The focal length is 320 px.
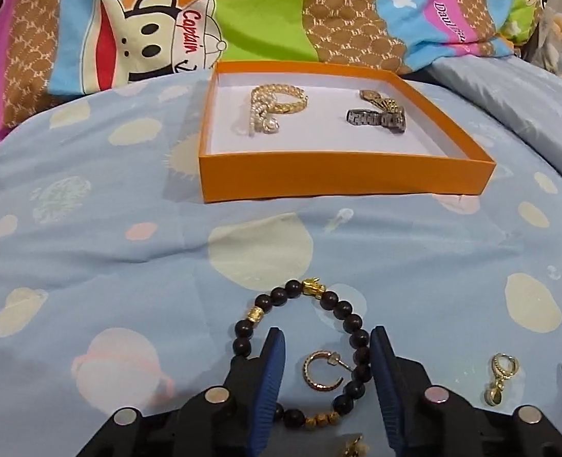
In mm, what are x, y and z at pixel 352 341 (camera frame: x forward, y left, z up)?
(126, -30, -48)

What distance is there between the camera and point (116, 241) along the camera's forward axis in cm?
16.1

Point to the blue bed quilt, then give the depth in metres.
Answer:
(120, 279), 0.144 metres

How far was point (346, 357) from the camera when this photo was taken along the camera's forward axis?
0.400 ft

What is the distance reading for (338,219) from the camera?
175mm

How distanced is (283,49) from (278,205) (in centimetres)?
33.7

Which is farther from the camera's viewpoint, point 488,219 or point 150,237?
point 488,219

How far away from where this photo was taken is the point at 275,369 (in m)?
0.099

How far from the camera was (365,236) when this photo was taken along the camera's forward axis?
169 millimetres

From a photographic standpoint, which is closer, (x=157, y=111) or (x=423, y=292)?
(x=423, y=292)

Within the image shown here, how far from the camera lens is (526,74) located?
0.551 metres

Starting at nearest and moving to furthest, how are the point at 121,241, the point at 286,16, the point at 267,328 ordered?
1. the point at 267,328
2. the point at 121,241
3. the point at 286,16

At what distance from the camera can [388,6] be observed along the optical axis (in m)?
0.447

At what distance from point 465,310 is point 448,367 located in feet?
0.116

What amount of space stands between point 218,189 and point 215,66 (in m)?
0.188

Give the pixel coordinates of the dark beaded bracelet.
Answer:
[305,356]

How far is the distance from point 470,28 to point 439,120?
49.3cm

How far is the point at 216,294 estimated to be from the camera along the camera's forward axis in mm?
141

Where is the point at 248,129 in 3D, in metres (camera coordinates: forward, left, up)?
(0.249, 0.028, 0.081)
